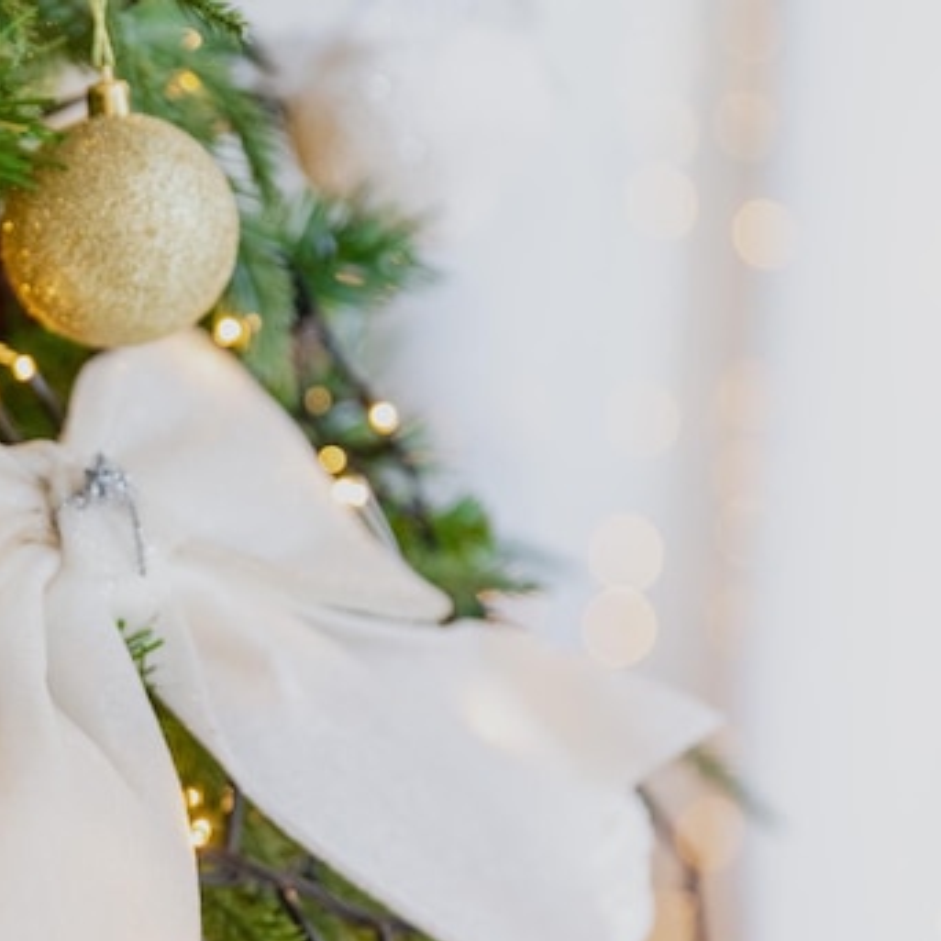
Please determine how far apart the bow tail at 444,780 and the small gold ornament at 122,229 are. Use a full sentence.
distance from the bow tail at 444,780 to the small gold ornament at 122,229 is roughly 6.8 inches
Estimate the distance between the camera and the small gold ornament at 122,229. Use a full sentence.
From the viewpoint of this photo, the small gold ornament at 122,229 is 25.8 inches away.
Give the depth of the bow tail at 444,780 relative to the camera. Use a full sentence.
The bow tail at 444,780 is at a depth of 27.0 inches.
